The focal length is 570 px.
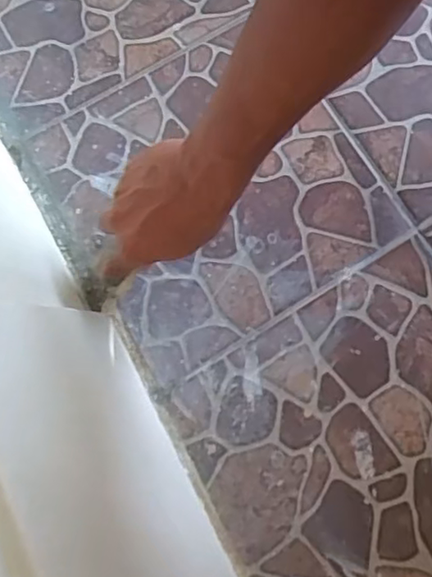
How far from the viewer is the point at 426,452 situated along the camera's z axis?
534 mm

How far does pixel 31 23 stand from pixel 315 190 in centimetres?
37.0

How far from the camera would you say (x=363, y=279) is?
0.553 m

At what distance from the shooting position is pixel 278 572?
0.541 m

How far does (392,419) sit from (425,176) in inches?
9.09

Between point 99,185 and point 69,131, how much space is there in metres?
0.069

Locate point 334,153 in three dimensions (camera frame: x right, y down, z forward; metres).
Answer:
(0.122, -0.140, 0.566)

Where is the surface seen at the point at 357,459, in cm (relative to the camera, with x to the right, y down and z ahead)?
(12.6, 14.2, 54.0)

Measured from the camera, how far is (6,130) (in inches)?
23.65

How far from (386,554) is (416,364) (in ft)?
0.512

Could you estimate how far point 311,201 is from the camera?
1.851ft

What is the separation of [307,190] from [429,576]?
344 mm

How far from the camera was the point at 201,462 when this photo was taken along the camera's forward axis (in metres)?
0.552

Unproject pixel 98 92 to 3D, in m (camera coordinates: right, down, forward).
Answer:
(-0.127, -0.213, 0.595)

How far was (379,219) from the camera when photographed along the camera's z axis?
55.6cm

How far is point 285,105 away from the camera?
36.2cm

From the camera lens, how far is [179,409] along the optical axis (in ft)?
1.831

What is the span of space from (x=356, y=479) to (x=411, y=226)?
0.232m
